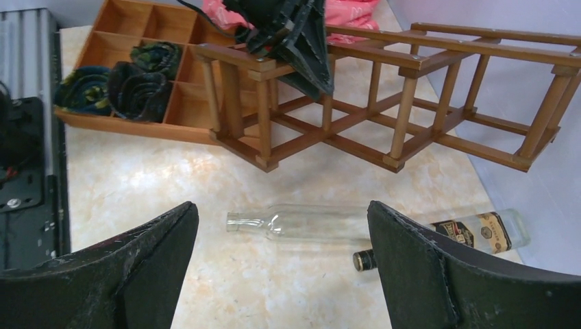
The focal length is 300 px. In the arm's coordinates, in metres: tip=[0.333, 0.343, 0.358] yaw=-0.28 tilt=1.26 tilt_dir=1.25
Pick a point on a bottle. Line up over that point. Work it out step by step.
Bottle: at (490, 231)
Going straight down, the gripper lands at: (256, 261)
Gap right in the image ≈ 0.354 m
Gap up in the image ≈ 0.042 m
Image right, in the arm's axes = (cos(yaw), sin(yaw)) = (cos(-0.28), sin(-0.28)) = (0.961, -0.276)
Image up, in the arm's axes = (-sin(yaw), cos(yaw)) = (0.276, 0.961)
Move = gap right * image right + gap up * image up = 0.354 * (0.961, -0.276) + 0.042 * (0.276, 0.961) = (0.352, -0.057) m
Target = tip + move = (0.333, 0.343) + (0.352, -0.057) = (0.685, 0.286) m
Distance to move = sqrt(0.352^2 + (-0.057)^2) = 0.357 m
Lined up before the move (within 0.02 m)? 0.357 >= 0.02, so no
